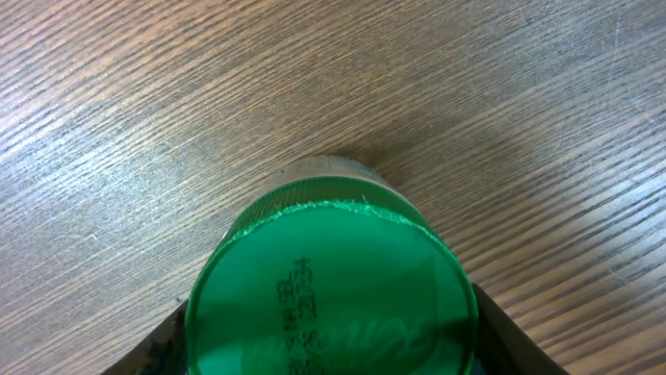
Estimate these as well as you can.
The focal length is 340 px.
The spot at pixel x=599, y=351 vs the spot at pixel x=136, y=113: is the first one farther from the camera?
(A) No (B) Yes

B

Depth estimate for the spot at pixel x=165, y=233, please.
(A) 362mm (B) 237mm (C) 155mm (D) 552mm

C

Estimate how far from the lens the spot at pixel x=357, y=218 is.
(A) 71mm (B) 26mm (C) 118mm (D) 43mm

A

